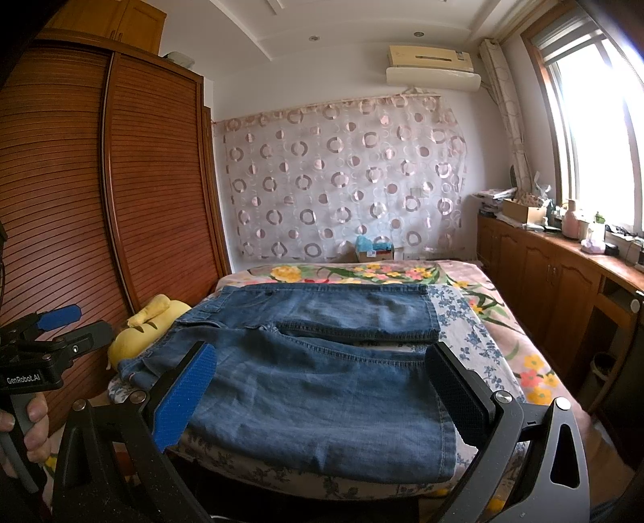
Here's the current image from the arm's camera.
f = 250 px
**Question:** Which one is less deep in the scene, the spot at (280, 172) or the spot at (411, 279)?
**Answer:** the spot at (411, 279)

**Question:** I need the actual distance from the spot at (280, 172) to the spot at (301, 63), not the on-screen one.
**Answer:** 1.11 m

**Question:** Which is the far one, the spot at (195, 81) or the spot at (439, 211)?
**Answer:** the spot at (439, 211)

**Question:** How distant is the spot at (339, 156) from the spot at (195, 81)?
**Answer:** 1.29 m

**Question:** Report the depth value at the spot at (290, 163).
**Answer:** 2.00 m

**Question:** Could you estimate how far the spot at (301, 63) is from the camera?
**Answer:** 1.65 m

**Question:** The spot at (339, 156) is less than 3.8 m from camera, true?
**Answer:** yep

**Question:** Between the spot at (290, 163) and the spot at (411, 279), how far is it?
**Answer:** 1.50 m

